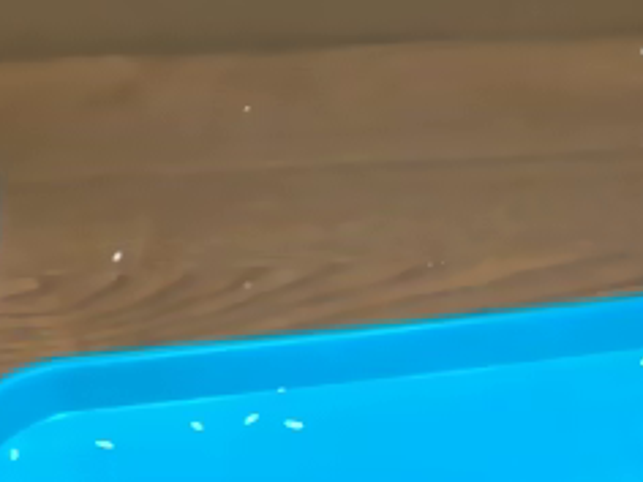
What depth does the camera see the surface at <178, 355> at, in cm?
33.4 centimeters from the camera.
The surface at <42, 477> and the surface at <480, 118>: how much farther off is the second one, in cm?
22.7 centimeters, approximately.
The surface at <396, 80> and the surface at <344, 428>: which of them is farther from the lens?
Looks like the surface at <396, 80>.
What depth does the camera see the surface at <14, 407> at, in cm?
Looks like 31.7 centimeters.
What's the distance from my viewpoint to the surface at <578, 407>, in cm?
It's roughly 33.9 centimeters from the lens.
